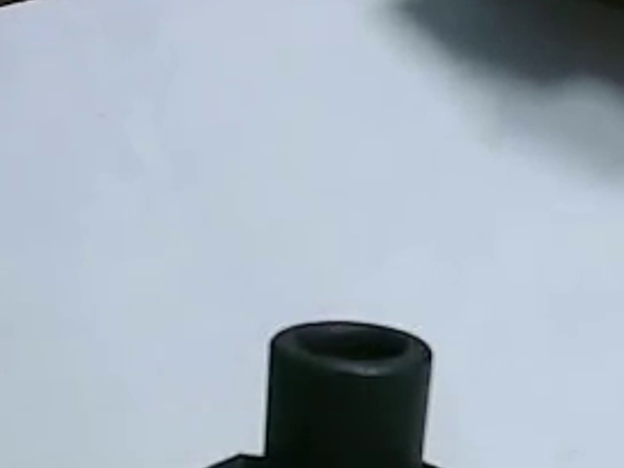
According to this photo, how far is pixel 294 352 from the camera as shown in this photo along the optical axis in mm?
126

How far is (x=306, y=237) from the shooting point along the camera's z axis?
0.297 metres

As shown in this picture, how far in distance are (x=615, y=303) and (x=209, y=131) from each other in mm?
148

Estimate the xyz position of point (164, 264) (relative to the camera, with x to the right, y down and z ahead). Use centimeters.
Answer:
(-4.2, 0.9, 29.6)

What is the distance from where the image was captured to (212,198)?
0.317 meters

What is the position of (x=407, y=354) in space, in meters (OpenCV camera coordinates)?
(0.012, 0.015, 0.127)

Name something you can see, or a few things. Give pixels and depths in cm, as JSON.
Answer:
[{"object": "sleeve", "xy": [347, 411], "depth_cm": 12.2}]

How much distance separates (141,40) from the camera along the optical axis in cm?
39.2

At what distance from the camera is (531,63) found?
13.64 inches

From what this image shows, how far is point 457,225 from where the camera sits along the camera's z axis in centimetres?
29.1

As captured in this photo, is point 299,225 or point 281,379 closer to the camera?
point 281,379

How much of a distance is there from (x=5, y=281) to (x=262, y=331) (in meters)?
0.081

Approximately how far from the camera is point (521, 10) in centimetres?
37.1

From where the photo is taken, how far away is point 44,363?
0.273 m

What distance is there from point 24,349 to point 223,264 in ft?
0.190

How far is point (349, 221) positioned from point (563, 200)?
0.200 ft

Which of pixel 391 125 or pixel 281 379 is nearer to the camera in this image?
pixel 281 379

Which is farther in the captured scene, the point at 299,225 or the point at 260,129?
the point at 260,129
